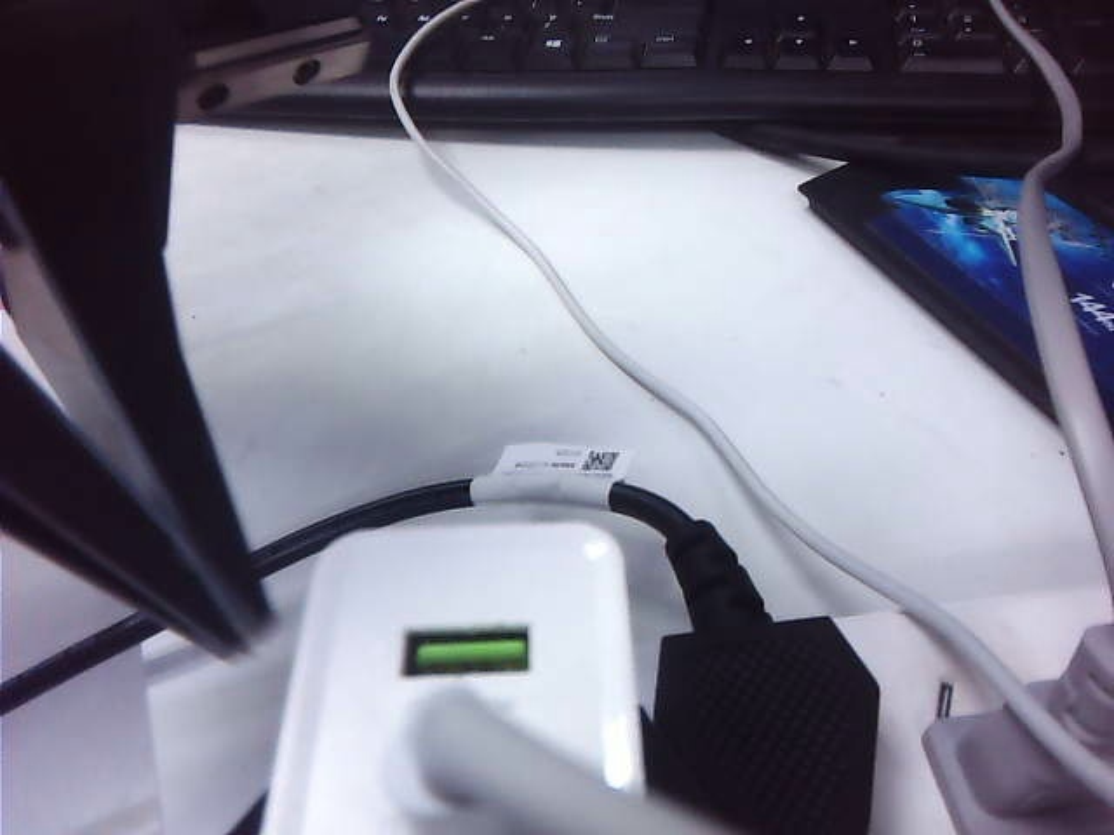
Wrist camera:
Give the pixel coordinates of a black plug. Write 'none' for anything that's not in the picture.
Answer: (758, 705)
Give the pixel coordinates of the green port. Write 'none' for anything that's not in the picture.
Answer: (465, 653)
